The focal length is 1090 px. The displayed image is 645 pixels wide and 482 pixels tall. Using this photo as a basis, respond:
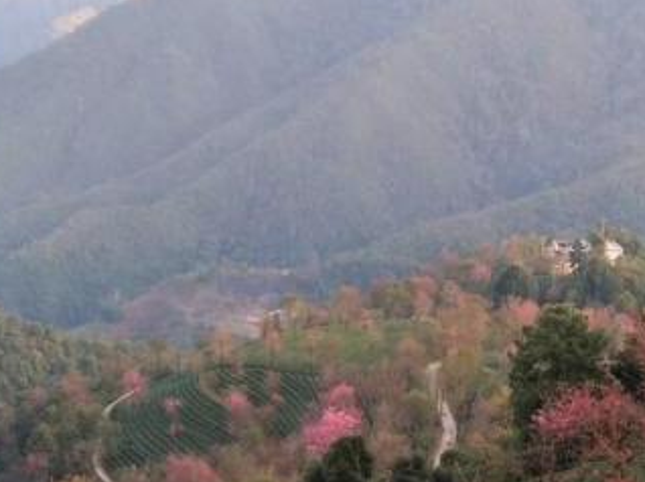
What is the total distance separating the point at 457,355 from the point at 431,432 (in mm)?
10217

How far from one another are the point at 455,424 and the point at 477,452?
84.0ft

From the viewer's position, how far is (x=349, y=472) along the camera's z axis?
131ft

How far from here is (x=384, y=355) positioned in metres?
78.9

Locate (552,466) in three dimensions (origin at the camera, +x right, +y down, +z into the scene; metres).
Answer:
(5.97, 5.86, 27.46)

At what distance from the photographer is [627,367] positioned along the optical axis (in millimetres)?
32208

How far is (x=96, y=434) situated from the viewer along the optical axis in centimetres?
7876

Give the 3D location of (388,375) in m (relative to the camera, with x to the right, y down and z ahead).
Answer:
(4.45, 9.11, 72.30)

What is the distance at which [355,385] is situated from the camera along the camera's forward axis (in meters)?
74.2

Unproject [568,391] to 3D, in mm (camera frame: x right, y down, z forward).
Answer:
(6760, 4146, 29217)

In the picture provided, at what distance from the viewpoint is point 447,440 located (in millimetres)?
61307

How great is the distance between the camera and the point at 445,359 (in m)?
74.0

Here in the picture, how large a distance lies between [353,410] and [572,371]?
37.9 m

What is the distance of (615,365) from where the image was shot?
3202 centimetres

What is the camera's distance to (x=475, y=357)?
71267 mm
